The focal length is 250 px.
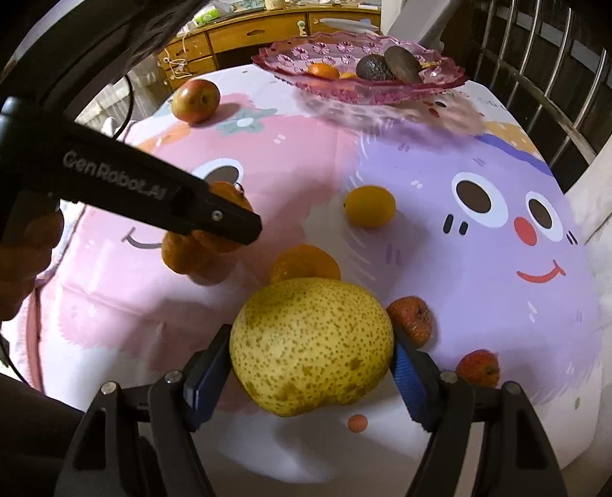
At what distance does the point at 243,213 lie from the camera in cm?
12.2

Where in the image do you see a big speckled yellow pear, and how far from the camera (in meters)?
(312, 345), 0.084 meters

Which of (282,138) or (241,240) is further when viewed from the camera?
(282,138)

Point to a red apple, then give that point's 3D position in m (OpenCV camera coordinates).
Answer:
(196,101), at (-0.142, -0.194, 0.252)

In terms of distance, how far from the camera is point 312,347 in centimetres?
8.4

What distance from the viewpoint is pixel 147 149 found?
284mm

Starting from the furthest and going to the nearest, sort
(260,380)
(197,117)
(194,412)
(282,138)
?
(197,117), (282,138), (260,380), (194,412)

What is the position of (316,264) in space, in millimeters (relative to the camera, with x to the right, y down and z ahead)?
(6, 9, 136)

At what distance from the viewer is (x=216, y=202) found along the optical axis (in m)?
0.10

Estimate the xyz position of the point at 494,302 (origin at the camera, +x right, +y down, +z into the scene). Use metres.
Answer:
(0.144, 0.039, 0.141)

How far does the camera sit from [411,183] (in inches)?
7.89

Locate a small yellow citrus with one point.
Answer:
[369,207]

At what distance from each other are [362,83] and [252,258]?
17.5cm

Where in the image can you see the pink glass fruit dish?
(389,91)

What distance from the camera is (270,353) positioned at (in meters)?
0.09

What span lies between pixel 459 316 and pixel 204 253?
0.19 meters

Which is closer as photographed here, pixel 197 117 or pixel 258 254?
pixel 258 254

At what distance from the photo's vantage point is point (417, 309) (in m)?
0.12

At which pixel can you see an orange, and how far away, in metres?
(306,263), 0.136 metres

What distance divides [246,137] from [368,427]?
296 millimetres

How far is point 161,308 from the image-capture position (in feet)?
0.55

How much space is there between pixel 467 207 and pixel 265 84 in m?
0.35
